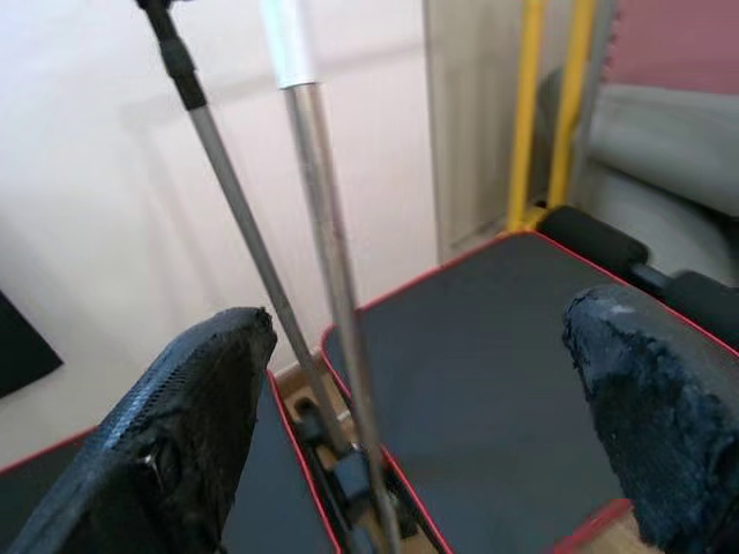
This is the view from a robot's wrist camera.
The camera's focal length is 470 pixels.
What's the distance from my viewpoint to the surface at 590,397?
9.1 centimetres

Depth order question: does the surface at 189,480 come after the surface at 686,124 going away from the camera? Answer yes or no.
no

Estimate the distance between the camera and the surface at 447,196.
106.5 centimetres

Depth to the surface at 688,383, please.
6.5 centimetres

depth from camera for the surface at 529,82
98.3 centimetres

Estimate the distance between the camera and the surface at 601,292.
9.1 centimetres

